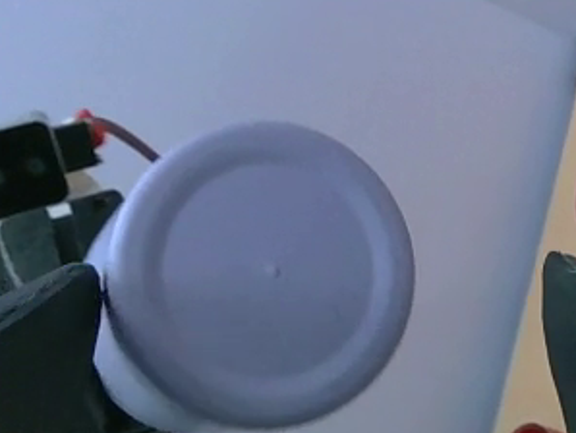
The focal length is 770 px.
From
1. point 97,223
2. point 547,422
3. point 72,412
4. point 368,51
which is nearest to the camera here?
point 72,412

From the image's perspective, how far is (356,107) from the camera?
0.880 m

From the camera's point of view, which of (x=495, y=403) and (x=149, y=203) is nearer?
(x=149, y=203)

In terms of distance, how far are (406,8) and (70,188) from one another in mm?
639

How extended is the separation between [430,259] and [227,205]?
758 millimetres

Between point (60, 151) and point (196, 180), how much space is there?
0.232 metres

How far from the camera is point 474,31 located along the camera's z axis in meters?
0.922

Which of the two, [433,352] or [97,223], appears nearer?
[97,223]

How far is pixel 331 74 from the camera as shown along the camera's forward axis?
876 millimetres

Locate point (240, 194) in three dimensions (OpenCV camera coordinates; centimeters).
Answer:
(-0.9, -0.4, 15.1)

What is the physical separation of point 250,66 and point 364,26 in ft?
0.485

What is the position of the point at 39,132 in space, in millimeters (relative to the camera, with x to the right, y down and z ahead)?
(-112, -38, 353)

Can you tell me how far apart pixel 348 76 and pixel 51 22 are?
0.329 meters

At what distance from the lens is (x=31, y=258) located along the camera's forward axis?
1.042 ft

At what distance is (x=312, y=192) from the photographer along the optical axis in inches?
6.12

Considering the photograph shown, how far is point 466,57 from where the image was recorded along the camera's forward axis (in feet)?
3.006

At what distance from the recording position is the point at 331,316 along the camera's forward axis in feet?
0.493

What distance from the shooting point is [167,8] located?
83.8cm

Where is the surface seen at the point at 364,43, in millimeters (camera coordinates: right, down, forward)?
(90, -204, 888)

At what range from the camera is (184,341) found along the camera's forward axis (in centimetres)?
14.2

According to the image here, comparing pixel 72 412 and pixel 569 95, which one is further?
pixel 569 95

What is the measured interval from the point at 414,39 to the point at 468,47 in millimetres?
72

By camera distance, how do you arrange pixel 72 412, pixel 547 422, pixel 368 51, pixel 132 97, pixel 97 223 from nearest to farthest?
pixel 72 412, pixel 97 223, pixel 547 422, pixel 132 97, pixel 368 51
